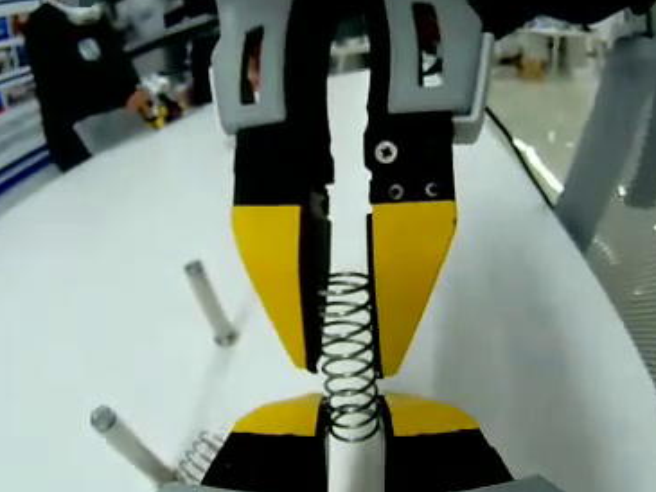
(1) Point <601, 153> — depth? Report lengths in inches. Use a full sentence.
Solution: Point <601, 153> has a depth from the camera of 9.1 in.
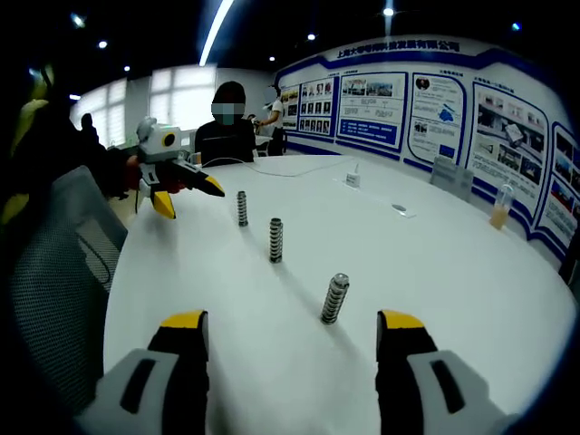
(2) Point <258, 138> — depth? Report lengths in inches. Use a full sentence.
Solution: Point <258, 138> has a depth from the camera of 84.2 in.
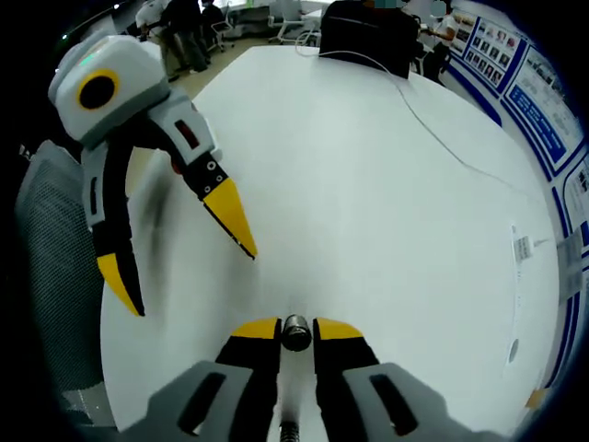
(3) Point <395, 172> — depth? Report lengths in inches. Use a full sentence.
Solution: Point <395, 172> has a depth from the camera of 7.6 in.
